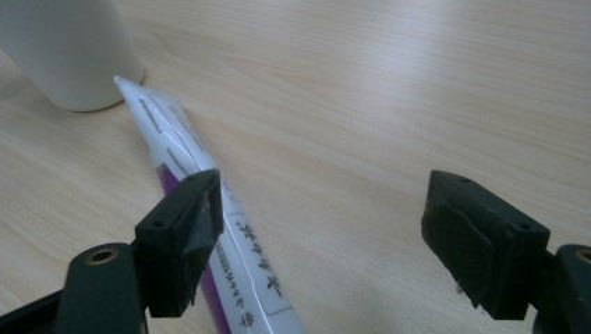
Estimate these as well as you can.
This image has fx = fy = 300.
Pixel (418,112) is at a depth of 0.211 m.
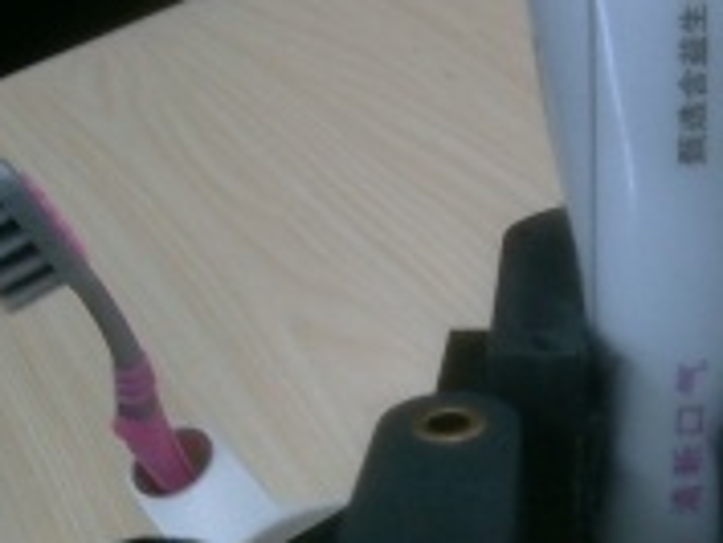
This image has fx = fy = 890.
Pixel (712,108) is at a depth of 0.068 m.
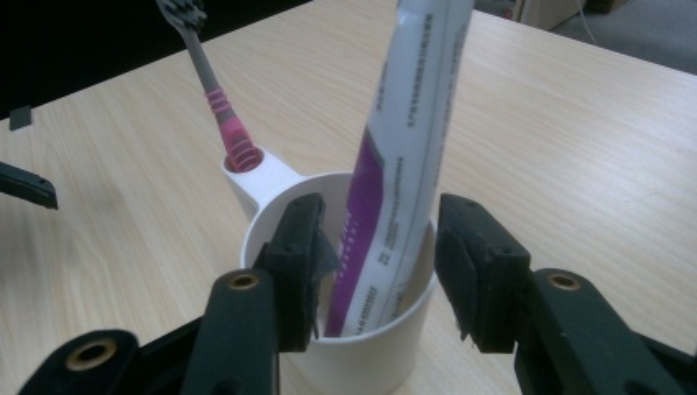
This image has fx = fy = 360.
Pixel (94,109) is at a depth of 0.398 m.
